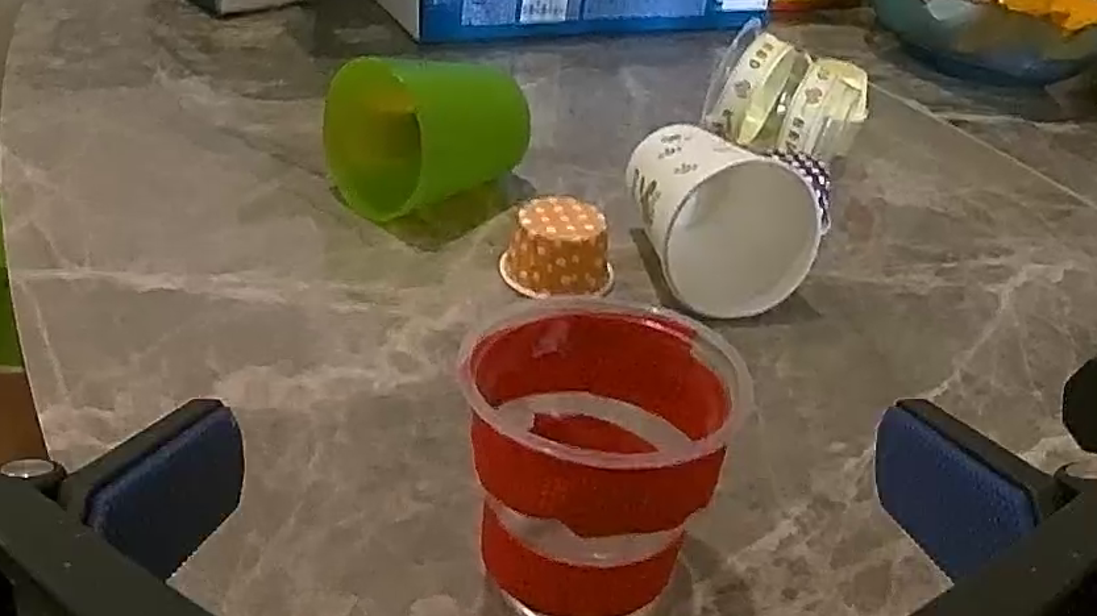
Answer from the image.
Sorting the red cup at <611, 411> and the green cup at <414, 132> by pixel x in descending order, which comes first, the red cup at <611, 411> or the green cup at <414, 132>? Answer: The red cup.
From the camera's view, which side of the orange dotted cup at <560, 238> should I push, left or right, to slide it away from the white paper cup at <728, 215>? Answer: Right.
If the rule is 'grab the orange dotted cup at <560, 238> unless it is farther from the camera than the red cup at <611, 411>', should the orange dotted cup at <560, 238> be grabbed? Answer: No.
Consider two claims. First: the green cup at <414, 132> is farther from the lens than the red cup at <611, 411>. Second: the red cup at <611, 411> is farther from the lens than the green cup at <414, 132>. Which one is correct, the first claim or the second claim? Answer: The first claim.
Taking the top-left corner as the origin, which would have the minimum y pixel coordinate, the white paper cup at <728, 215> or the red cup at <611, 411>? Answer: The white paper cup.
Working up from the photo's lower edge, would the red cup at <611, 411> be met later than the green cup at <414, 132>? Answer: No.
